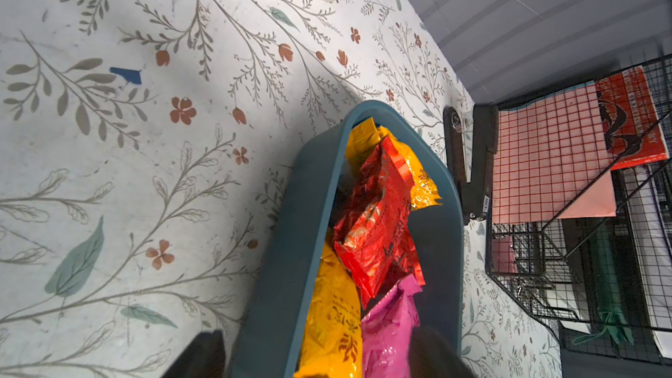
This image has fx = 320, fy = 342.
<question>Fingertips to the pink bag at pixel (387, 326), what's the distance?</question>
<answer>12.5 centimetres.</answer>
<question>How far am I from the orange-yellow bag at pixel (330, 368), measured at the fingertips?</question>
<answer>7.0 centimetres.</answer>
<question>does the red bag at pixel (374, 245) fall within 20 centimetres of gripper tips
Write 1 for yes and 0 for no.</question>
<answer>1</answer>
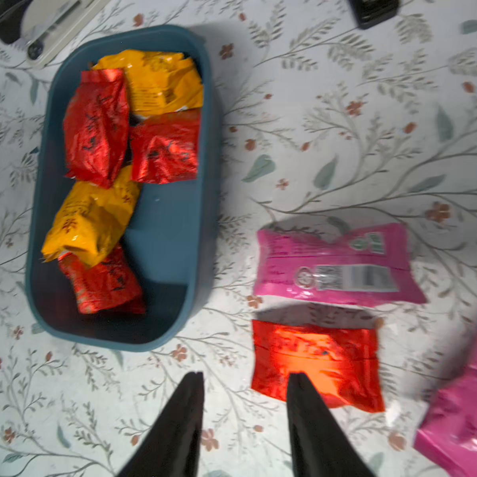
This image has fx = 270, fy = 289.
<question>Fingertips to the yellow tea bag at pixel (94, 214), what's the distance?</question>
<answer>20.6 centimetres.</answer>
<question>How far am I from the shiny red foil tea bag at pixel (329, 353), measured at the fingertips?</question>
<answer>12.3 centimetres.</answer>
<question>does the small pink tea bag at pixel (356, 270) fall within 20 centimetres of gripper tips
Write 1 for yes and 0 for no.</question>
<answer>1</answer>
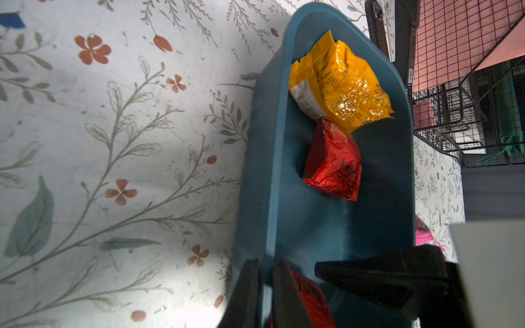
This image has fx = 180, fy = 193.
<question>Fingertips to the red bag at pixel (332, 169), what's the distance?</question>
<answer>10.1 centimetres.</answer>
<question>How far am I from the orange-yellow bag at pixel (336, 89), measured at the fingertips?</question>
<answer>13.7 centimetres.</answer>
